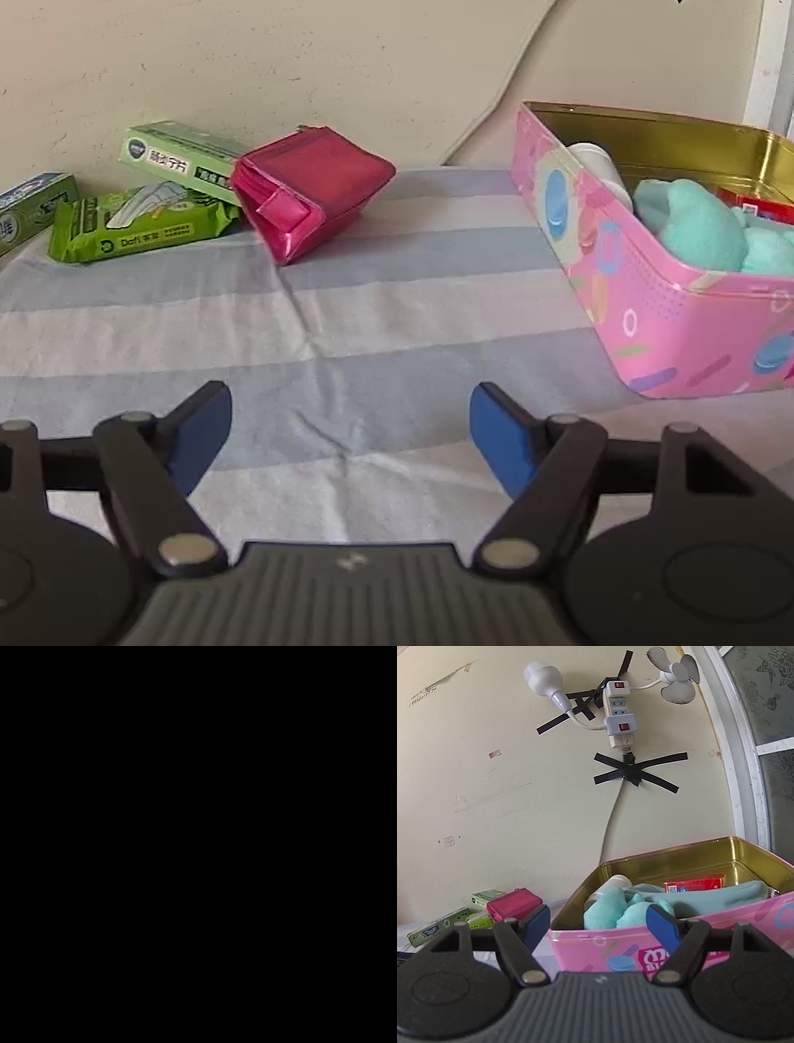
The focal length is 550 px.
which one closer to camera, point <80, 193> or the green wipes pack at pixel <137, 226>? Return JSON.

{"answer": "green wipes pack at pixel <137, 226>"}

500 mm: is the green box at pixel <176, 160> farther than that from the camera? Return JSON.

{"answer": false}

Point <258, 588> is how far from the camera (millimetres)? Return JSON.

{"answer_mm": 56}

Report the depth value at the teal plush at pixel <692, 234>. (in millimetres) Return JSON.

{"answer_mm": 254}

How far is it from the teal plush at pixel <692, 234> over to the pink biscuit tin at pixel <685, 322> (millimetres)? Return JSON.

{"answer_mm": 63}

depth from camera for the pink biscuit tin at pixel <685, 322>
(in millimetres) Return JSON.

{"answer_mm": 219}

